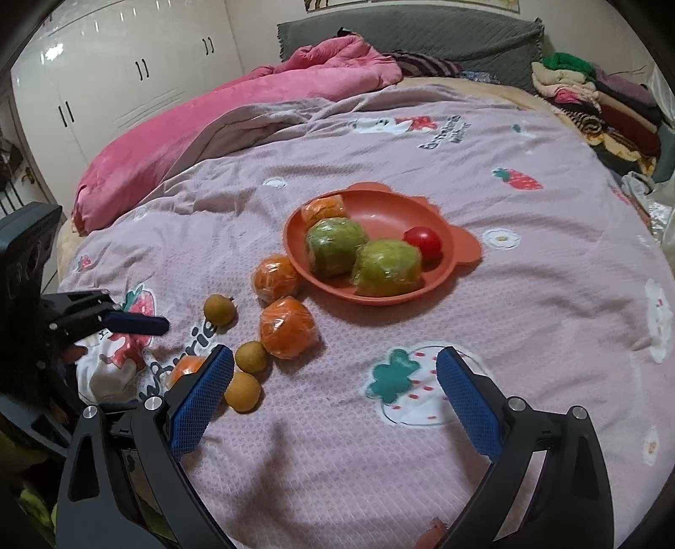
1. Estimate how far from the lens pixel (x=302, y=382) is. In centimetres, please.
15.6 centimetres
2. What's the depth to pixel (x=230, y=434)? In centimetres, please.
13.6 centimetres
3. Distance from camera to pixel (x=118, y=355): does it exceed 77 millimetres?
Yep
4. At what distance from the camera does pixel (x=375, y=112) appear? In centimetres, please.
49.2 centimetres
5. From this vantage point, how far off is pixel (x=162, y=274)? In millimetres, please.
236 millimetres
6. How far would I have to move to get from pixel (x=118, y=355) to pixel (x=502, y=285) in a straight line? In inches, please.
13.5 inches
